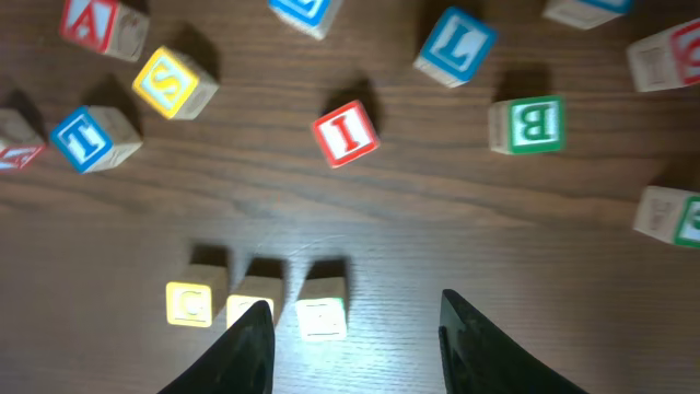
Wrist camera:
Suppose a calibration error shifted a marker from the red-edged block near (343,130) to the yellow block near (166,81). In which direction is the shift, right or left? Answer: left
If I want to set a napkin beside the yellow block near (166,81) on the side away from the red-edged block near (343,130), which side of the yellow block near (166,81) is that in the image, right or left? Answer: left
